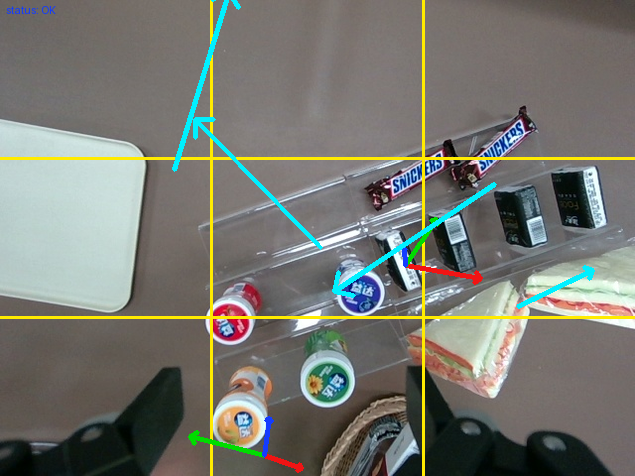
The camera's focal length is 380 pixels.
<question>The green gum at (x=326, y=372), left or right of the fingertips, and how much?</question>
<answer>Right 1.4 centimetres.</answer>
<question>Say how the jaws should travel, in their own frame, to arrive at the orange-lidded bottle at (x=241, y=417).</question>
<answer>Left 7.2 centimetres, down 15.5 centimetres, forward 20.9 centimetres.</answer>
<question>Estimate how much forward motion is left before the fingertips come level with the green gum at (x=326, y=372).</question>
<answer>Around 21.5 centimetres.</answer>
